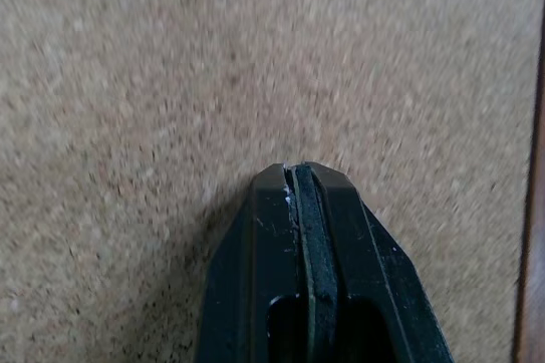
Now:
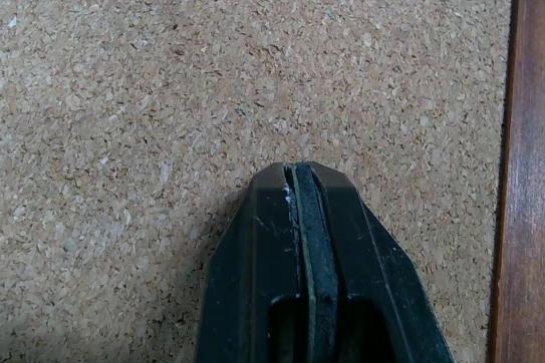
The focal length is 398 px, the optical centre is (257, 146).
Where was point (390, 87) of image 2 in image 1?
[427, 147]
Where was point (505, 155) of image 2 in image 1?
[527, 228]
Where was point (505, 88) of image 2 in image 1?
[529, 165]
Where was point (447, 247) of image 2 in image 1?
[471, 309]
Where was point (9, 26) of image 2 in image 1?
[74, 28]
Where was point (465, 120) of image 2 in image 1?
[492, 189]
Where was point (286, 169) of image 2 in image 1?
on the gripper
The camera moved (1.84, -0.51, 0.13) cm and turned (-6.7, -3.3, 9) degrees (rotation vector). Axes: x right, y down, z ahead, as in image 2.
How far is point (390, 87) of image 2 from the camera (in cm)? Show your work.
Match in image 1: (427, 147)
Lens distortion: small
Without the rotation = (427, 147) rotated by (6.7, 3.3, -9) degrees = (451, 70)
Parallax in x = 451 - 390 = 61 px
Pixels from centre = 451 - 257 = 194 px
Depth = (focal length · move right - pixels from centre · move ahead) / parallax = (398 · 1.84 - 194 · 0.13) / 61 = (732.32 - 25.22) / 61 = 707.1 / 61 = 11.6 cm
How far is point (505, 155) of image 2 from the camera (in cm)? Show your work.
Match in image 1: (527, 228)
Lens distortion: small
Without the rotation = (527, 228) rotated by (6.7, 3.3, -9) degrees = (565, 137)
Parallax in x = 565 - 505 = 60 px
Pixels from centre = 565 - 257 = 308 px
Depth = (focal length · move right - pixels from centre · move ahead) / parallax = (398 · 1.84 - 308 · 0.13) / 60 = (732.32 - 40.04) / 60 = 692.28 / 60 = 11.5 cm
